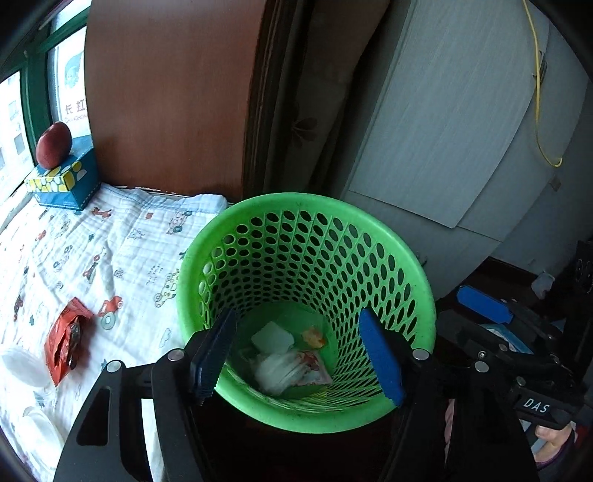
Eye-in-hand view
Relative to the spot at x=202, y=78, how far back does the printed wrapper at x=315, y=369 sit in cm?
15.1 cm
Identify whichever of the small orange scrap at x=314, y=337 and the brown panel at x=166, y=92 lies farther from the camera.
The small orange scrap
Is the spot at x=486, y=218 farther from the camera than the patterned cloth at x=122, y=237, or is it the other way around?
The spot at x=486, y=218
Tell me how much more distant the spot at x=299, y=187 is than the grey cabinet at x=444, y=129. I need it in cm.
30.7 cm
The spot at x=227, y=232 from the printed wrapper at x=315, y=369, distance in cm?
26.0 cm
Let me check the distance from the brown panel at x=166, y=92 to the crumpled white paper wad at x=276, y=369. I need it in cm.
39.9 cm
Are the camera and the crumpled white paper wad at x=276, y=369 separated by more than 70 cm? True or false?
False
What's the range from the camera to the spot at x=391, y=380 in cm?
7.0 cm
